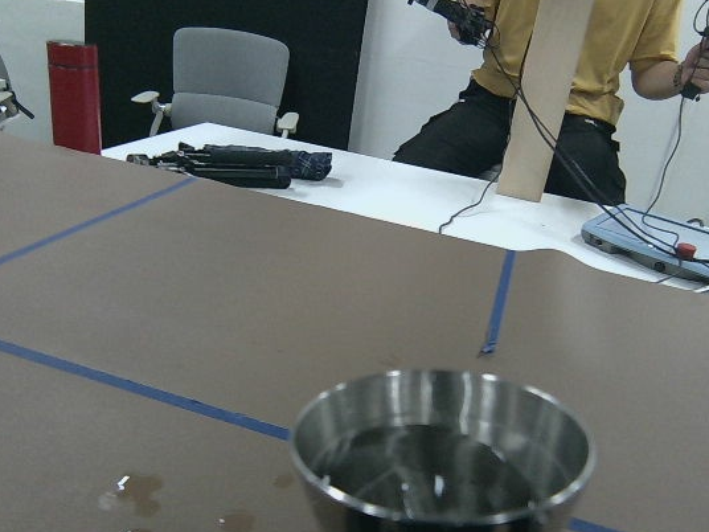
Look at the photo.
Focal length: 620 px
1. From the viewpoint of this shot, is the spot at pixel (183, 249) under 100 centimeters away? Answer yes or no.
Yes.
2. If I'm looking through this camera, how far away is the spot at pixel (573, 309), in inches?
Roughly 23.5 inches.
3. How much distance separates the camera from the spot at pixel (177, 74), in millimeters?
Roughly 2130 millimeters.
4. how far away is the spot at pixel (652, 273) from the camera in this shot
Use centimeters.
Roughly 93.2 centimeters.
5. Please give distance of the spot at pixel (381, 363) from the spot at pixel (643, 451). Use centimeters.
Roughly 19.0 centimeters.
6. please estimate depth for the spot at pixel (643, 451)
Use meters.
Roughly 0.406 meters.
